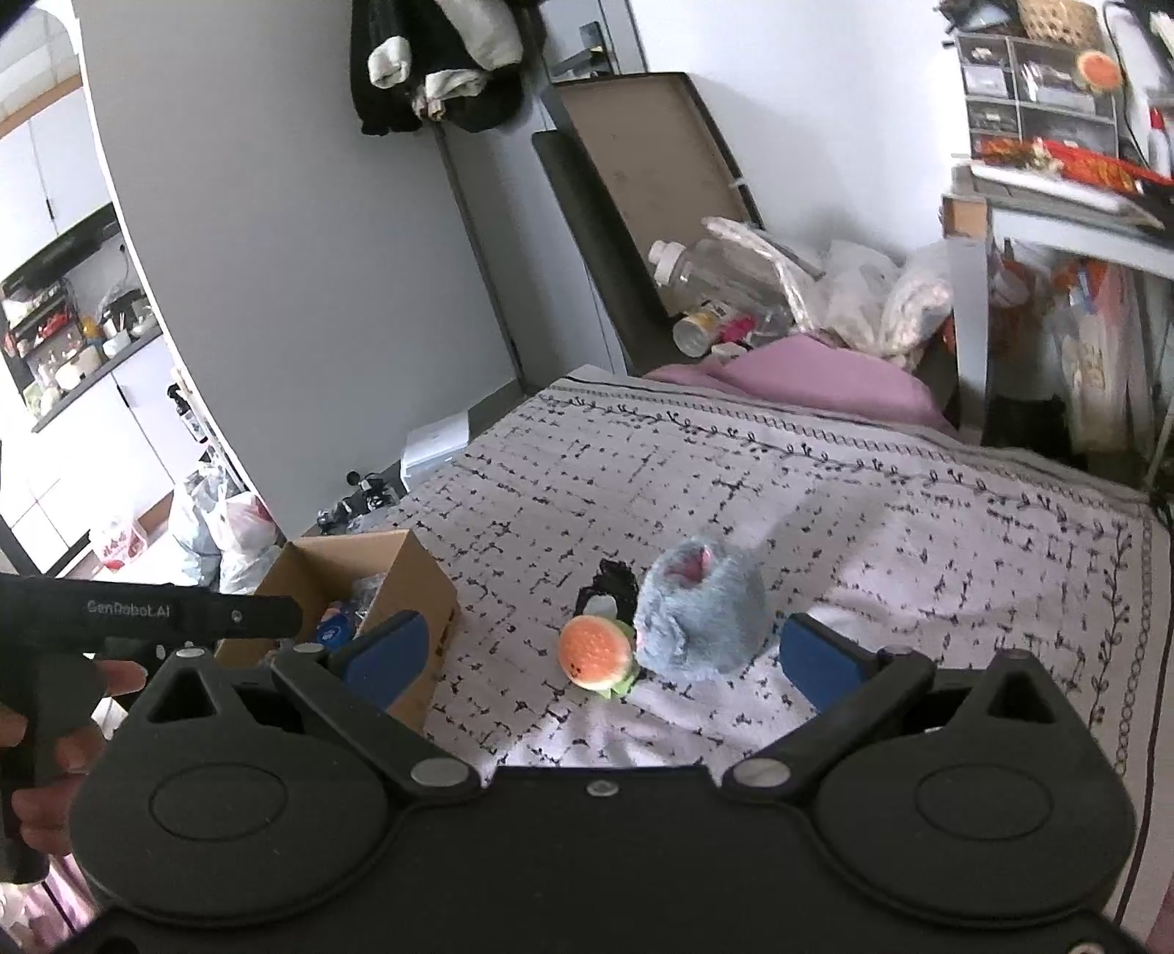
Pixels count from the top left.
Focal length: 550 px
1. Which half, bottom or top, does the cardboard box at (315, 571) occupy after the frame is given a three-quarter turn anticlockwise?
top
2. Going by the picture, should the cardboard box at (315, 571) be shifted right or left to make it less off-centre?
right
